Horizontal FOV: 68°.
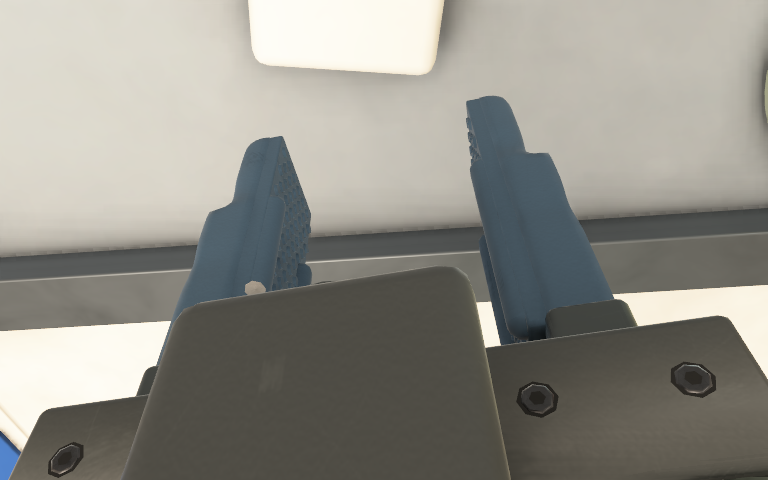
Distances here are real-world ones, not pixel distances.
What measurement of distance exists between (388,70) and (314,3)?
1.83 inches

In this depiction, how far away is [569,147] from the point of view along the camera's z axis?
1.120ft

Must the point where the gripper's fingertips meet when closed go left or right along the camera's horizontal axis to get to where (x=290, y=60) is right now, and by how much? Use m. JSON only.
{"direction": "left", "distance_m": 0.045}

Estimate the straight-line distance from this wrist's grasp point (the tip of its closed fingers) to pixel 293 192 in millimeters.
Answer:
26

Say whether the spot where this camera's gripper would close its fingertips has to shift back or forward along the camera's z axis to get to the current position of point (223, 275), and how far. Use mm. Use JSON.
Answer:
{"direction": "back", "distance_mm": 46}

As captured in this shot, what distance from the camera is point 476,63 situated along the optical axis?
306 millimetres

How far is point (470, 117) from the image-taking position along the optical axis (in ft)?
0.454

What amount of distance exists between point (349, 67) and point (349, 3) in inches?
1.21

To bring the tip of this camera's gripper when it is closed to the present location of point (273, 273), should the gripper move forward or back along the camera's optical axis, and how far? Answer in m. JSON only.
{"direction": "back", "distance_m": 0.042}

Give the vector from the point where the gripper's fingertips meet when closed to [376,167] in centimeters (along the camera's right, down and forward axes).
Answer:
(-0.4, -2.3, 19.2)

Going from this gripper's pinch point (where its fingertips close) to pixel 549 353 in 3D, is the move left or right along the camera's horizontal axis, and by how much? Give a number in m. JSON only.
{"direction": "right", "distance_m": 0.021}

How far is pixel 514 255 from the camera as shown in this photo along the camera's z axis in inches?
3.95

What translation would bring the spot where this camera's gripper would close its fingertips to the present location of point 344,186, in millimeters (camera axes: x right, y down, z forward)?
(-25, -12, 200)

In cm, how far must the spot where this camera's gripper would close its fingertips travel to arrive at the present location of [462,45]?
16.9

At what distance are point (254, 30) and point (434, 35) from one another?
0.276 feet

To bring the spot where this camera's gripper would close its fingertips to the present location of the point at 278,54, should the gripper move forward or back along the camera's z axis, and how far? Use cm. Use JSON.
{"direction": "forward", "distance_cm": 11.3}

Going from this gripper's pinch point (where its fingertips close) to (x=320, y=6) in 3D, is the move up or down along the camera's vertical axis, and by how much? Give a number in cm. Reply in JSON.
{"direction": "up", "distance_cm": 8.3}

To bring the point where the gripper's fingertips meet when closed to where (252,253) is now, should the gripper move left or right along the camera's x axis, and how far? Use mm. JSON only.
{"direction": "left", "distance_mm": 26}

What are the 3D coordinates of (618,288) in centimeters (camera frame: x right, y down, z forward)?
(16.0, 3.3, 38.7)

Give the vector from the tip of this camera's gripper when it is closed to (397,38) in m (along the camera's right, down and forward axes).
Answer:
(0.007, -0.073, 0.109)
